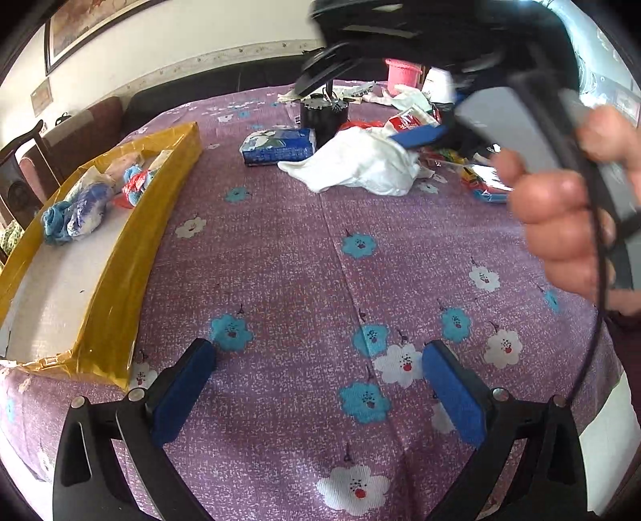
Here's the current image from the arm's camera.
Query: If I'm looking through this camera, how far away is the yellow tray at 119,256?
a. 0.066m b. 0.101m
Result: b
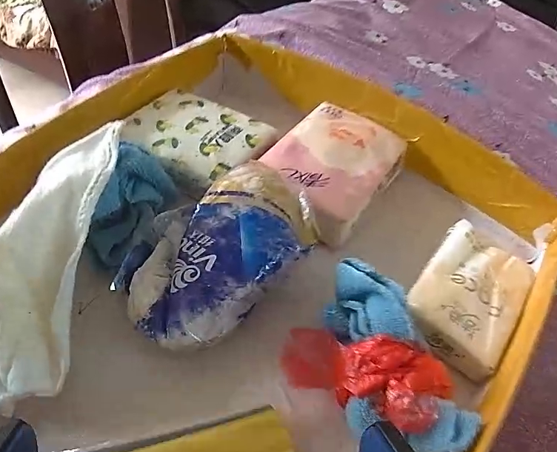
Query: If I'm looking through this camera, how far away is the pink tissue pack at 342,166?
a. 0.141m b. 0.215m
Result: b
